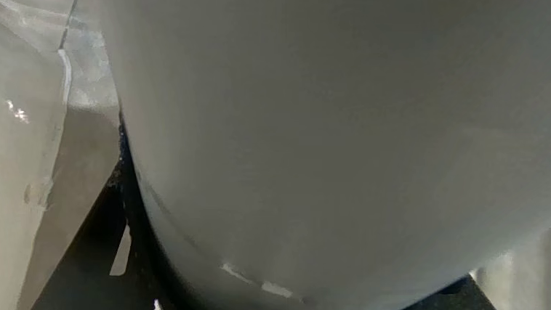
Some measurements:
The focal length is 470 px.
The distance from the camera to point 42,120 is 39.8 centimetres.
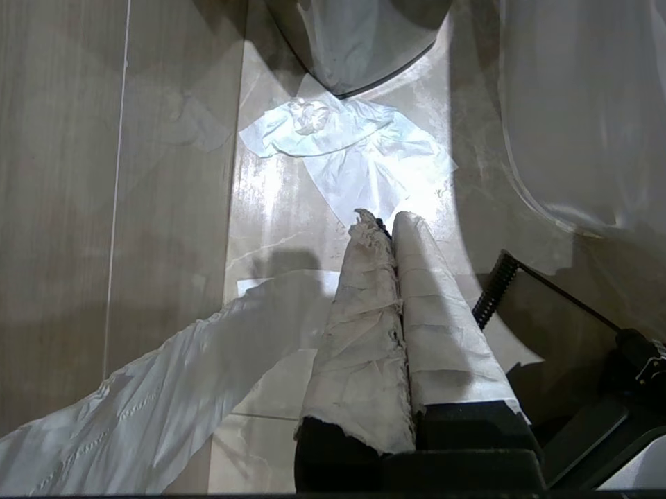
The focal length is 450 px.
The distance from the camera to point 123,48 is 29.0 centimetres.
